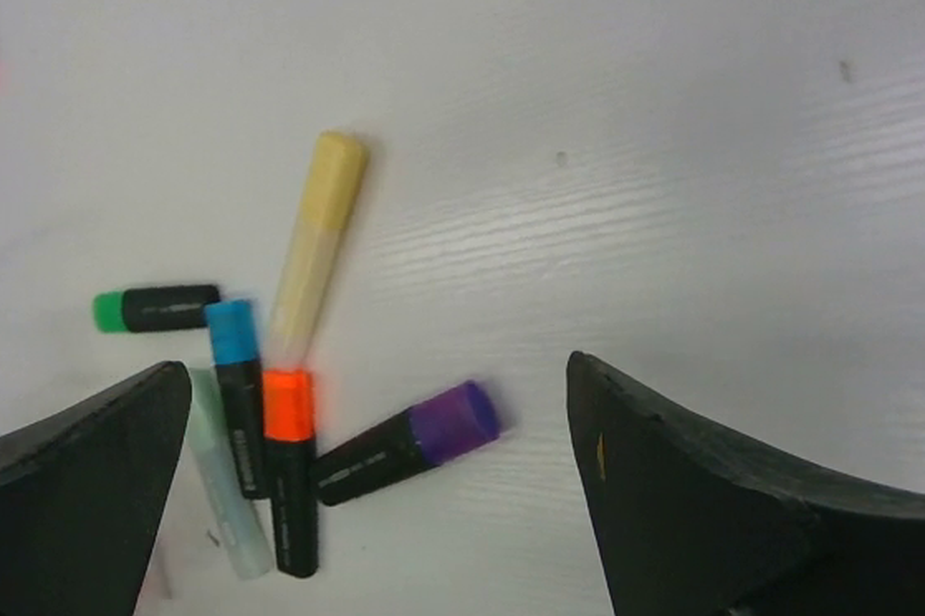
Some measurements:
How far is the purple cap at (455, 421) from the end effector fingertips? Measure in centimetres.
12.0 cm.
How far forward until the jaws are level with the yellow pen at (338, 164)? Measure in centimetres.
14.1 cm.
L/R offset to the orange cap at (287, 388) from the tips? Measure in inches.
Left: 1.9 in.
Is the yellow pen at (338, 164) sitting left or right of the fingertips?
Left.
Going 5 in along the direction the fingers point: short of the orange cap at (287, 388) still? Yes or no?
No.
